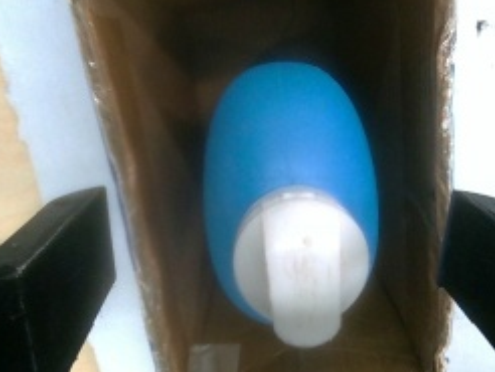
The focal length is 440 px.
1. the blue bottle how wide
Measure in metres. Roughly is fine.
0.05
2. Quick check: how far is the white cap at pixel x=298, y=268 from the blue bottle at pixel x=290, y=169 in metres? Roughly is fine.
0.03
